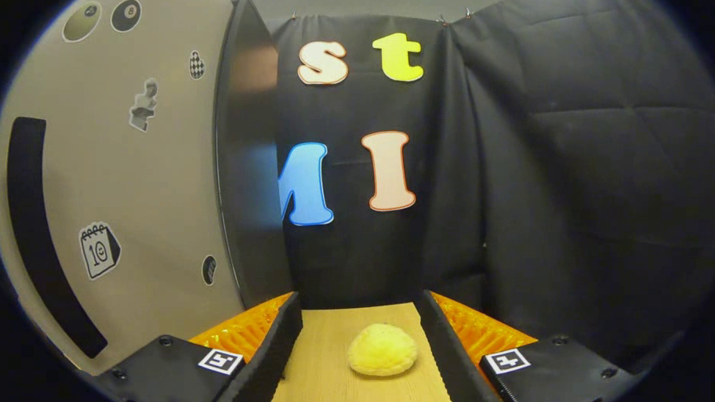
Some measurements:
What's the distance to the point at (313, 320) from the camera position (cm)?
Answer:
73
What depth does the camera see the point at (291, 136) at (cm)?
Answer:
78
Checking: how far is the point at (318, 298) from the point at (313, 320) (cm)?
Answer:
11
